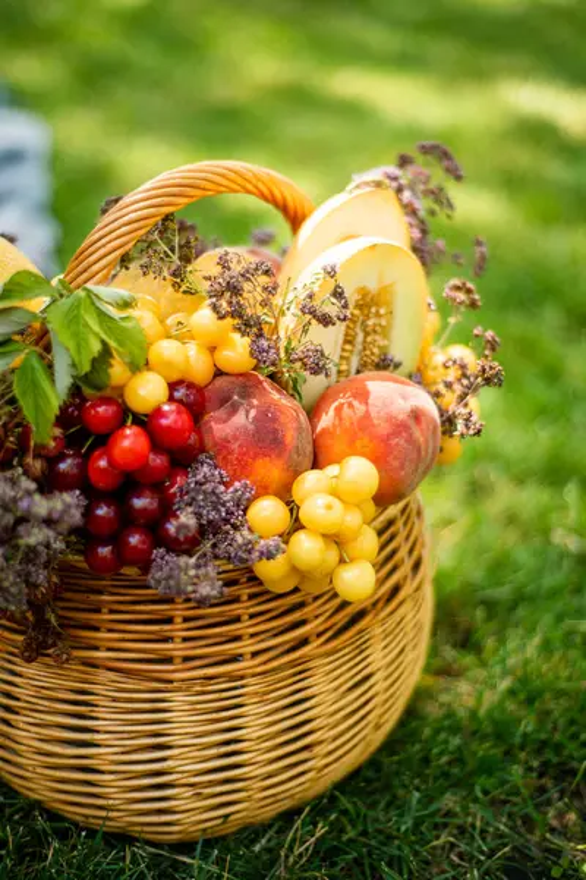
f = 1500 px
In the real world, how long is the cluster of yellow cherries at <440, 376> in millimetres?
Roughly 100mm
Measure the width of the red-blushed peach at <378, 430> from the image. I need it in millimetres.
Roughly 77mm
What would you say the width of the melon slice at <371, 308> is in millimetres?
Roughly 86mm
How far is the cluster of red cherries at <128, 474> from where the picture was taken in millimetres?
Roughly 827mm
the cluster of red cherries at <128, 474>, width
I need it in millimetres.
Roughly 107mm
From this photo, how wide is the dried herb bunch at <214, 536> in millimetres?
Roughly 55mm
